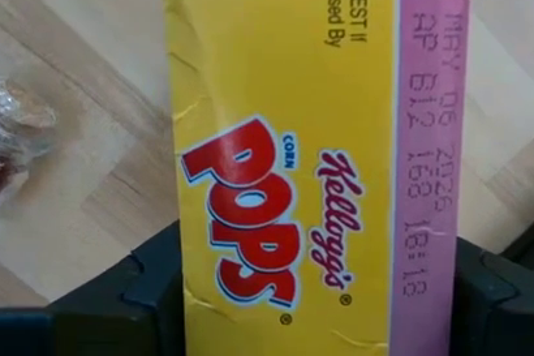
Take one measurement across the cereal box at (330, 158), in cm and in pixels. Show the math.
Physical size ≈ 3.8 cm
Endpoints: (176, 162), (460, 156)
Size in pixels = √((460 − 176)² + (162 − 156)²) = 284 px
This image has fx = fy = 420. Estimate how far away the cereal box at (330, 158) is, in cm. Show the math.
Distance = focal length × physical size / size in pixels = 420 × 3.8 / 284 = 5.6 cm
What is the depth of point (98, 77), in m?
0.174
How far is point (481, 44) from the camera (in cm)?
17.4
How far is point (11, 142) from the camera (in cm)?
15.0
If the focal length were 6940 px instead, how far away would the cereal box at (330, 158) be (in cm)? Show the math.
Distance = focal length × physical size / size in pixels = 6940 × 3.8 / 284 = 92.9 cm
